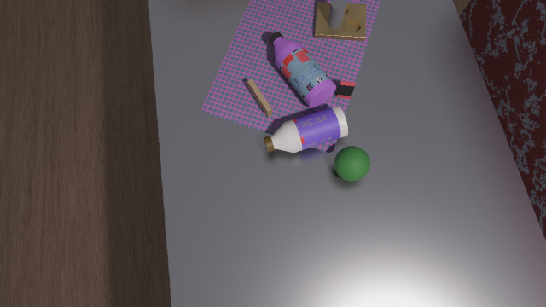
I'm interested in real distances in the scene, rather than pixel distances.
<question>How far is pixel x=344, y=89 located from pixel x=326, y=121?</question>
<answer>~94mm</answer>
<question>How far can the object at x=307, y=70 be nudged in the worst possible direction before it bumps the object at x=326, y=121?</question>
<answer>~20mm</answer>
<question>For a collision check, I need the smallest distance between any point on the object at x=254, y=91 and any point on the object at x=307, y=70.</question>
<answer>~60mm</answer>
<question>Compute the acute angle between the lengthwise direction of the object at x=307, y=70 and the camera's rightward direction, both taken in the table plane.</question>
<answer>~56 deg</answer>
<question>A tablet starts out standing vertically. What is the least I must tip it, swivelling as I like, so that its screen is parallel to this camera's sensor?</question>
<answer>~71 deg</answer>
